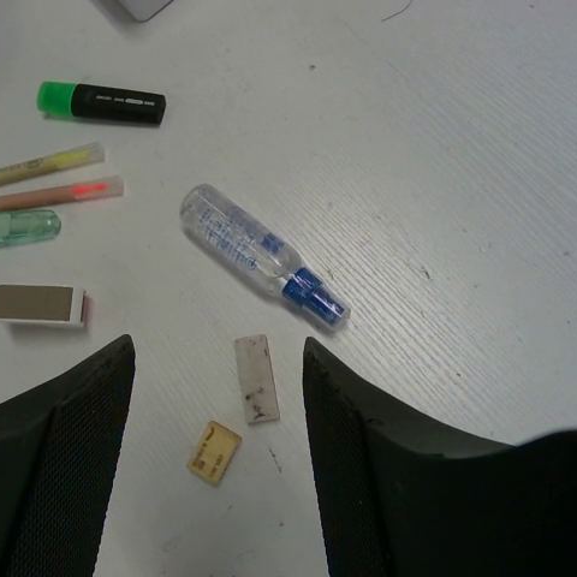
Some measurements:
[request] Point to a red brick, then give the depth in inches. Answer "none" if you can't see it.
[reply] none
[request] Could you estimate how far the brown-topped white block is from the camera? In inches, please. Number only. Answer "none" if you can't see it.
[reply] 12.4
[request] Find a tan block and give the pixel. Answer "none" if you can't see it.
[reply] 214,452
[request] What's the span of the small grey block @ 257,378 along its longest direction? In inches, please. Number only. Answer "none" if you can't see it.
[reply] 2.1
